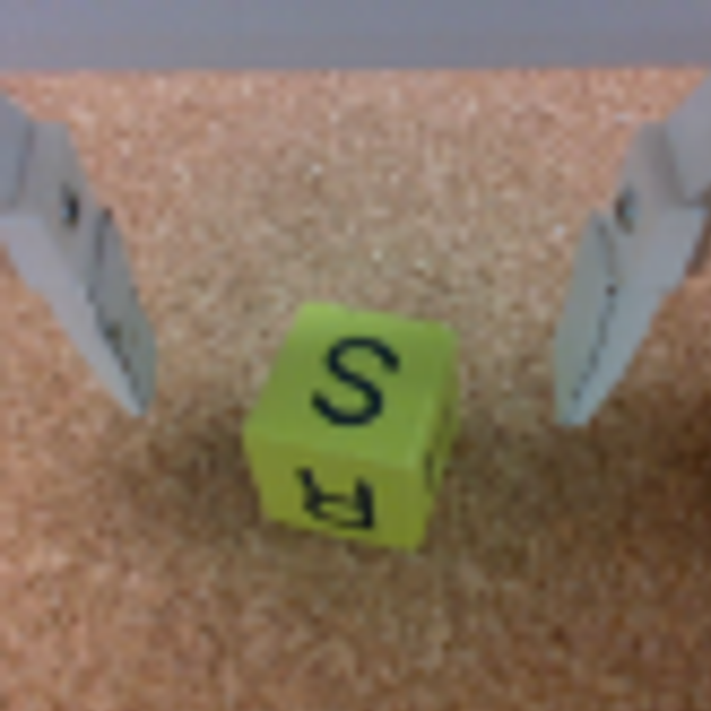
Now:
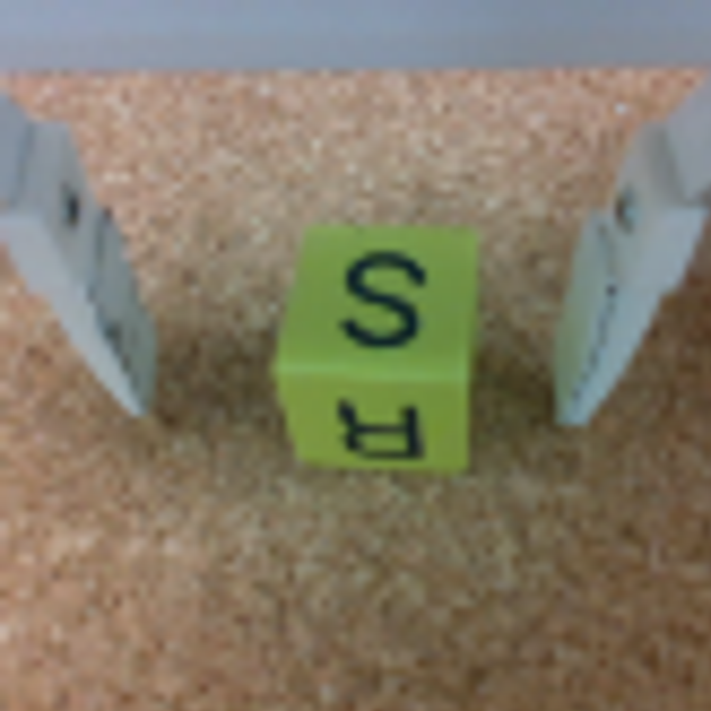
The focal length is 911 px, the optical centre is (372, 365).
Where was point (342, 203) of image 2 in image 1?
[361, 283]
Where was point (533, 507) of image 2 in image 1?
[473, 595]
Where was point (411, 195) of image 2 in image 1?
[427, 283]
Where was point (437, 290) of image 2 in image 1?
[407, 377]
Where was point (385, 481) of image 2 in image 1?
[343, 547]
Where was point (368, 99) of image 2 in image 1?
[406, 191]
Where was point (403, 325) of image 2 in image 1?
[367, 405]
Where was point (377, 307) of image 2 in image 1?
[347, 386]
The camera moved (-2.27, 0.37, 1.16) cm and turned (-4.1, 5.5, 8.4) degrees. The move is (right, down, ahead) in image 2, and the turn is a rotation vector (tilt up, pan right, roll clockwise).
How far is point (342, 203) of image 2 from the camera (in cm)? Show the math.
In image 1: (361, 283)
Lens distortion: small
With the camera's turn undone = (361, 283) rotated by (4.1, -5.5, -8.4) degrees = (256, 225)
Disparity in x = 256 − 342 = -86 px
Pixels from centre = 256 − 372 = -116 px
Depth = (focal length × move right − pixels from centre × move ahead) ÷ disparity = (911 × (-2.27) − (-116) × 1.16) ÷ (-86) = (-2067.97 − (-134.56)) ÷ (-86) = -1933.41 ÷ (-86) = 22.5 cm
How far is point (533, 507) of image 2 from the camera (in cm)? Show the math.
In image 1: (473, 595)
Lens distortion: small
With the camera's turn undone = (473, 595) rotated by (4.1, -5.5, -8.4) degrees = (412, 515)
Disparity in x = 412 − 533 = -121 px
Pixels from centre = 412 − 372 = 40 px
Depth = (focal length × move right − pixels from centre × move ahead) ÷ disparity = (911 × (-2.27) − 40 × 1.16) ÷ (-121) = (-2067.97 − 46.4) ÷ (-121) = -2114.37 ÷ (-121) = 17.5 cm
